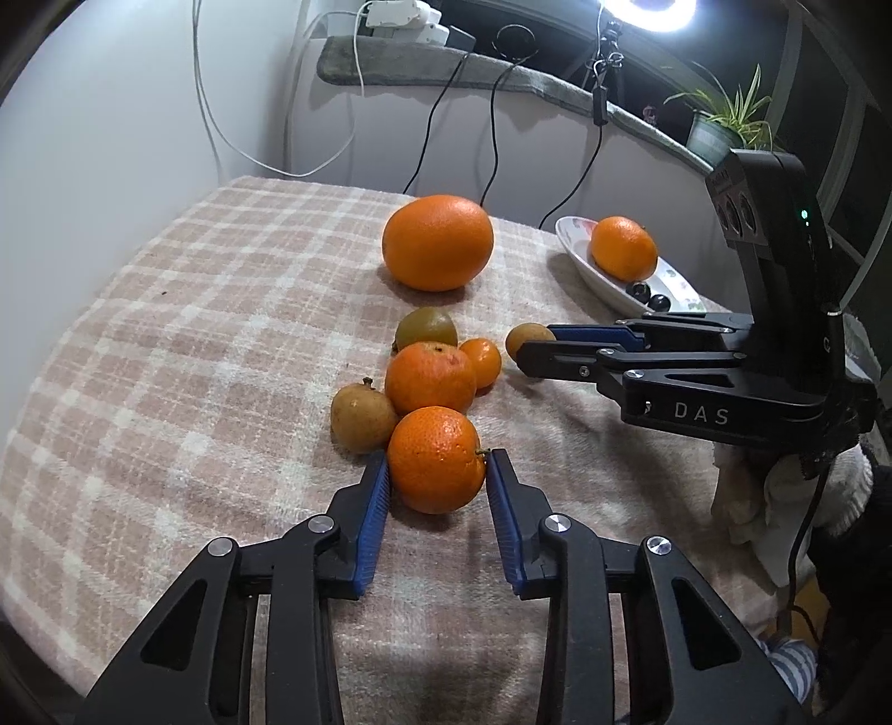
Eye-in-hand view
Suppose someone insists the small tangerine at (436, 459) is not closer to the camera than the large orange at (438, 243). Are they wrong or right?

wrong

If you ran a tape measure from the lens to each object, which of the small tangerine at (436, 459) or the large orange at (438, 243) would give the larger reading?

the large orange

